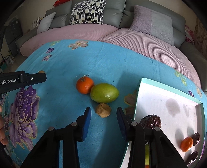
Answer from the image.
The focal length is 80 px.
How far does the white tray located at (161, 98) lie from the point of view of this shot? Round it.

6 inches.

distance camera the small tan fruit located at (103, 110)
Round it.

5 inches.

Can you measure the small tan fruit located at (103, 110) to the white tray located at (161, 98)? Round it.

6 inches.

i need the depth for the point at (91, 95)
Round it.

5 inches.

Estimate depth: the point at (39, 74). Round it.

4 inches.

